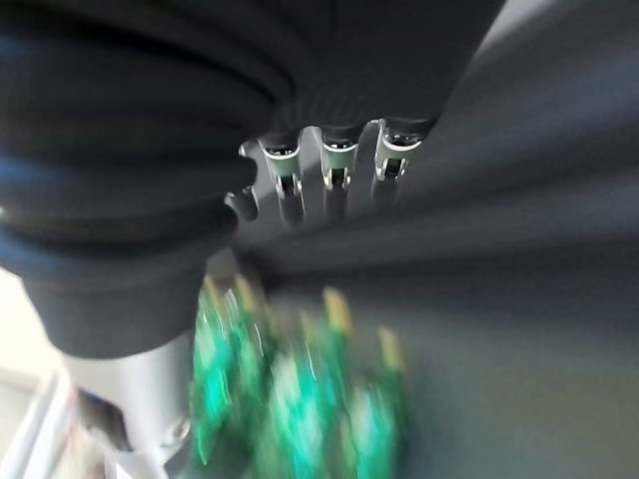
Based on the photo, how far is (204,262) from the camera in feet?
0.227

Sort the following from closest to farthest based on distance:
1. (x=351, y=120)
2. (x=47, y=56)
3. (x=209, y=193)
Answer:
(x=47, y=56) → (x=209, y=193) → (x=351, y=120)

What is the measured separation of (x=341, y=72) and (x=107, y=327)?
0.071m

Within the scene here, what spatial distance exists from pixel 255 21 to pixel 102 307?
0.188 ft

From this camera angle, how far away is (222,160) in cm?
6.0

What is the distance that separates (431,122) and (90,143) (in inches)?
3.56

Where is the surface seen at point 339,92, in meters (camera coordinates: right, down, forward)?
(0.008, -0.037, 0.072)

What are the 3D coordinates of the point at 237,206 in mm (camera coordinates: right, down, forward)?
(-34, -25, 159)

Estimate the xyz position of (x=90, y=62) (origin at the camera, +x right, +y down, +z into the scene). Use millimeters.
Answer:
(-27, -24, 39)

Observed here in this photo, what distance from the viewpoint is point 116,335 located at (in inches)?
2.58

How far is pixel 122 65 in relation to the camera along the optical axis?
0.134 ft

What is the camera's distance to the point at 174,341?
7.3 cm

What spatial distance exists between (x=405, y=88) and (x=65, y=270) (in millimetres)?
80

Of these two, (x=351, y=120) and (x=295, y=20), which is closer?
(x=295, y=20)

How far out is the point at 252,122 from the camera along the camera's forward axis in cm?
6.1

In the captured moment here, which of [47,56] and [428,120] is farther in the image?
[428,120]

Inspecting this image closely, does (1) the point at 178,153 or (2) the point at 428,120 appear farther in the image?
(2) the point at 428,120

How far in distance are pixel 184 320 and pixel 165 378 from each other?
0.056 feet

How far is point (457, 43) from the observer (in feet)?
0.201

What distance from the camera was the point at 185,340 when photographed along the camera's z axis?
0.251ft

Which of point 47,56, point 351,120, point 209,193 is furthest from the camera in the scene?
point 351,120

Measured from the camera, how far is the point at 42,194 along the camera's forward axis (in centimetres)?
4.6

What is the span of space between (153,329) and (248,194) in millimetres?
113
